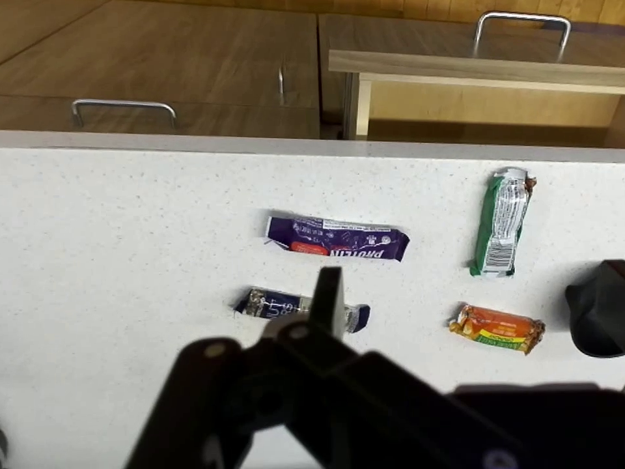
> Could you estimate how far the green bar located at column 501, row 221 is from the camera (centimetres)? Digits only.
49.4
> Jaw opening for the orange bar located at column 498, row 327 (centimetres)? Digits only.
4.4
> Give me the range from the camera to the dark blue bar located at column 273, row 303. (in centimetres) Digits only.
53.6
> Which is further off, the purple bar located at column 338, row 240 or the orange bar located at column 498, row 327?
orange bar
